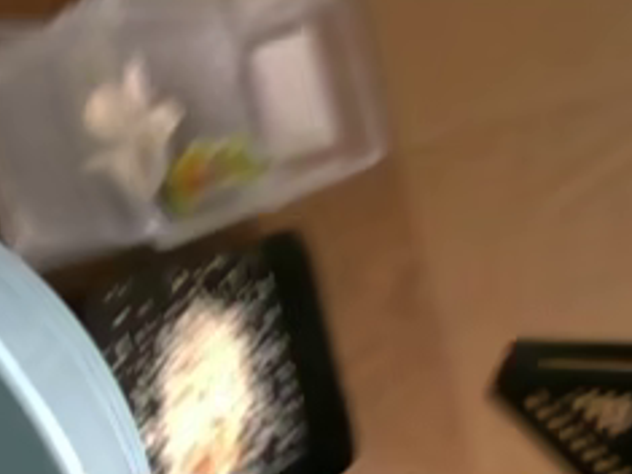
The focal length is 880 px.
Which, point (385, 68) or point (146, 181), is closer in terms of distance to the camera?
point (146, 181)

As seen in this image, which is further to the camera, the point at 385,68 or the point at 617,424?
the point at 385,68

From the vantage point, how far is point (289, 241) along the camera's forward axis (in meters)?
0.69

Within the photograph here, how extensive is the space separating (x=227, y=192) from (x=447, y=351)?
1.630ft

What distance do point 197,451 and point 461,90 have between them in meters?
0.55

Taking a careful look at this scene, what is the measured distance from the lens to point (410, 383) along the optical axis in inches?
35.94

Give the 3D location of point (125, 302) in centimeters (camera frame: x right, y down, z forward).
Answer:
(-11.8, 4.1, 52.9)

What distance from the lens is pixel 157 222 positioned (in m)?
0.54

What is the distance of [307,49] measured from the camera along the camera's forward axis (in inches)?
27.06

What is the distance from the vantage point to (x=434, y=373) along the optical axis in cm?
96.9

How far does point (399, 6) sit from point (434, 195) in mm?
206

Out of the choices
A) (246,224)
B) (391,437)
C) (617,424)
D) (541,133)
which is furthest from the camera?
(541,133)

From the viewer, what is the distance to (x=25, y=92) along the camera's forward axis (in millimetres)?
495

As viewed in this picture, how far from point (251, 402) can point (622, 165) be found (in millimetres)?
483

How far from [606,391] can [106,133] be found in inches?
12.62

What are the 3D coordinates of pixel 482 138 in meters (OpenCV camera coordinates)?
(0.167, -0.102, 0.973)

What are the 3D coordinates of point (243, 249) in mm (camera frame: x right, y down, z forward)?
(-57, 9, 665)

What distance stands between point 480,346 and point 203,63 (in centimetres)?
49.3

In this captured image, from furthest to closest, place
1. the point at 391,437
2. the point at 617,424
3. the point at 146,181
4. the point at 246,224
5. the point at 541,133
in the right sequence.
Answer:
the point at 541,133, the point at 391,437, the point at 246,224, the point at 146,181, the point at 617,424

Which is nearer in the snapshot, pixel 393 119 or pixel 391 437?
pixel 391 437

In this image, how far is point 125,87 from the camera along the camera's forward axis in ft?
1.79

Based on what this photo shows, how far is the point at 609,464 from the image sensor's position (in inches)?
13.03

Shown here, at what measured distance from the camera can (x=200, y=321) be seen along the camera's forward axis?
59.5 cm
